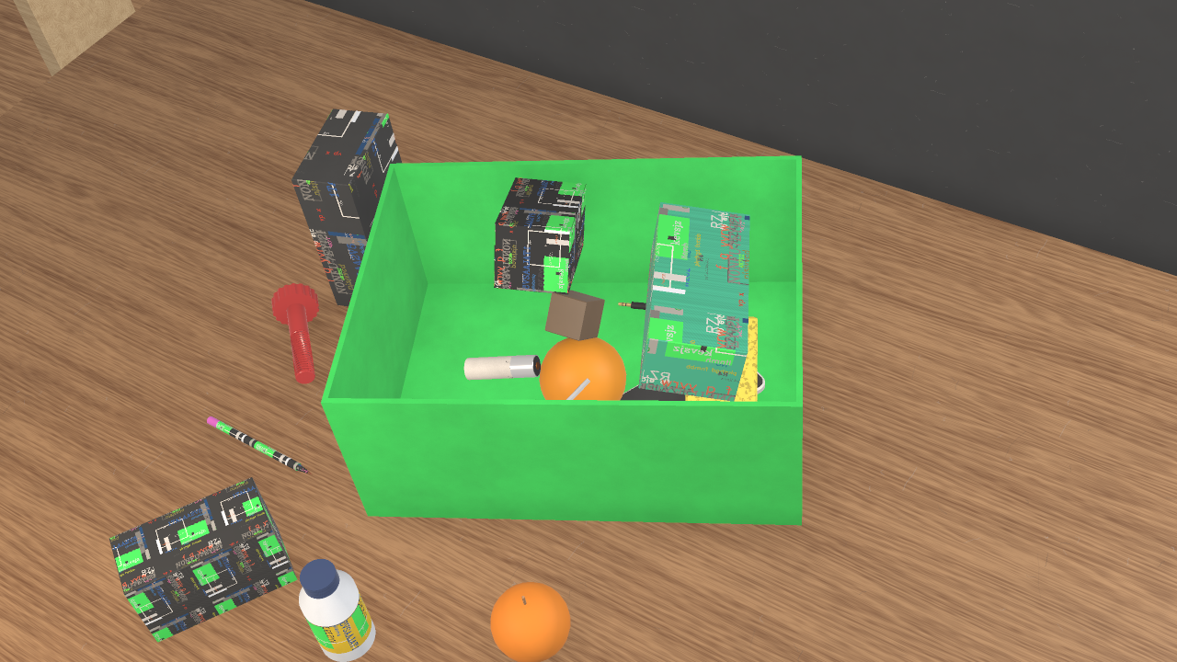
Prompt: Tell which is farther away: pixel 710,149 or the cube @ 575,315.
Response: pixel 710,149

Prompt: Looking at this photo, is pixel 348,172 farther from the camera than pixel 1016,637?
Response: yes

Prompt: which one closer to camera, the battery @ 502,367 or pixel 458,74?
Response: the battery @ 502,367

